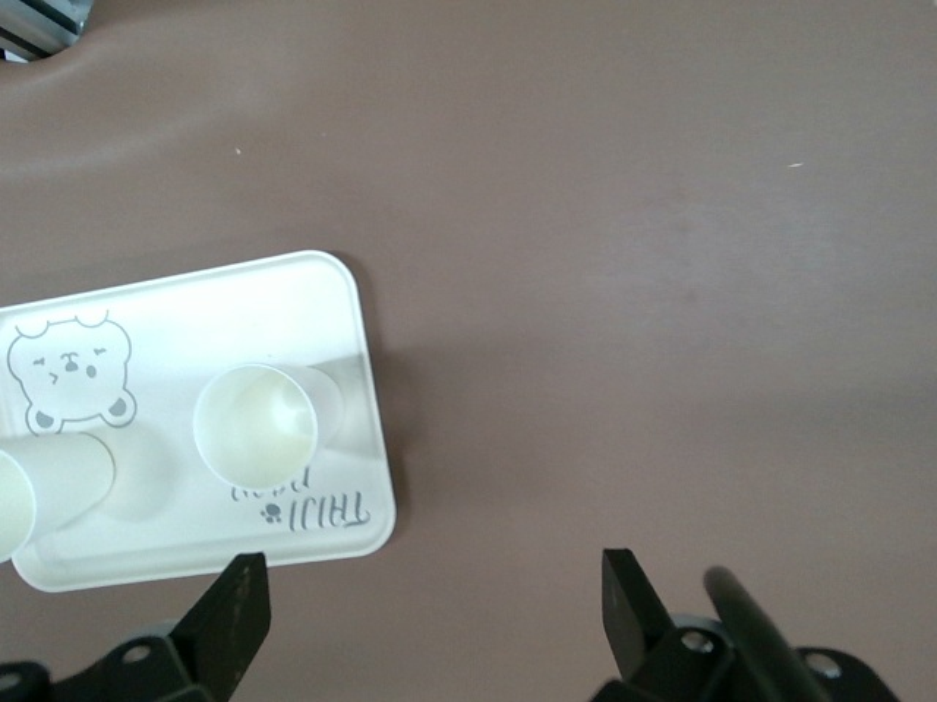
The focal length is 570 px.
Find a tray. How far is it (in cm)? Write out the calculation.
Pixel: (251, 316)
Edge pixels: (167, 278), (203, 574)
Apparent size = √((203 - 167)² + (574 - 278)²) = 298 px
Real size ≈ 22.5 cm
Distance from the camera = focal length × real size / apparent size = 570 × 22.5 / 298 = 43.0 cm
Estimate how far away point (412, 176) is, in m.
0.395
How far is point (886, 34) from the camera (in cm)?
35.7
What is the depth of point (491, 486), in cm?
40.4
